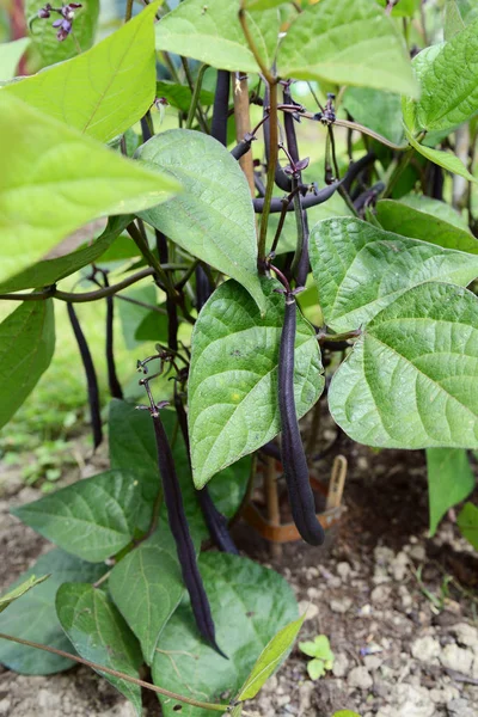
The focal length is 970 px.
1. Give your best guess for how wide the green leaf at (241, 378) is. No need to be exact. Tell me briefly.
The green leaf at (241, 378) has a width of 69 millimetres.
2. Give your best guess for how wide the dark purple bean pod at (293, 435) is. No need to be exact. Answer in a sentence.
The dark purple bean pod at (293, 435) has a width of 9 millimetres.
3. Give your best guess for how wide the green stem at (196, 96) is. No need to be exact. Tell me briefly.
The green stem at (196, 96) has a width of 4 millimetres.
